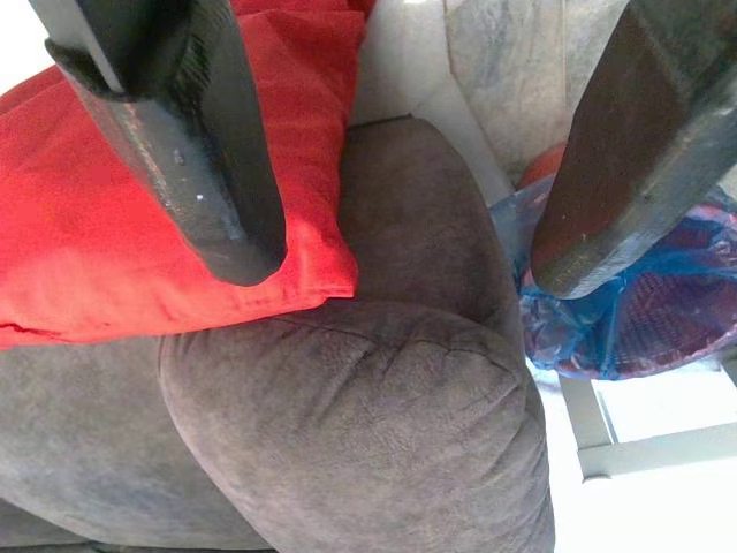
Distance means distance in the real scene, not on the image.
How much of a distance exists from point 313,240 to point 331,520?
0.533 ft

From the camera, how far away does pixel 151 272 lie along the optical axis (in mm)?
231

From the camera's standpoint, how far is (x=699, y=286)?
55.3 centimetres

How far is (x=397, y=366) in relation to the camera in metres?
0.223

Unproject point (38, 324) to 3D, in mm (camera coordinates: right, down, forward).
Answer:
(-194, 25, 260)

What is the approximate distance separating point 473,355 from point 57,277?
222 millimetres

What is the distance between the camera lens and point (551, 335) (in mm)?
566

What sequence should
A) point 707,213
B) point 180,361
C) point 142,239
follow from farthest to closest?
point 707,213 → point 180,361 → point 142,239

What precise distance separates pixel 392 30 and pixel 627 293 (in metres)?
0.475

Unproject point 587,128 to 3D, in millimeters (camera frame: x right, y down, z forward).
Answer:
(37, -26, 78)

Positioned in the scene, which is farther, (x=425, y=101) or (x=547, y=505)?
(x=425, y=101)

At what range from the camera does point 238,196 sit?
0.068 meters

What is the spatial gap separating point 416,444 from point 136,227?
0.588ft

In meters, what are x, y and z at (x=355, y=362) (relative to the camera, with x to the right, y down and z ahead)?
(-0.009, 0.042, 0.231)

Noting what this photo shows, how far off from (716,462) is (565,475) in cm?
20.0

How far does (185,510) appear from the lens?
1.898ft

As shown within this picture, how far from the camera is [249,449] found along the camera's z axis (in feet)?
0.833

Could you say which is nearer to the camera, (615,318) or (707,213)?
(707,213)

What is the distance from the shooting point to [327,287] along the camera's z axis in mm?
224

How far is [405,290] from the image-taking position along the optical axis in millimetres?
316

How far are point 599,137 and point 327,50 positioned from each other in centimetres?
42.2

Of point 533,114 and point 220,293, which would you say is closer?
point 220,293

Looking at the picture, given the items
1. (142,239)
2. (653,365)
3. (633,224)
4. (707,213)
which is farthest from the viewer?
(653,365)
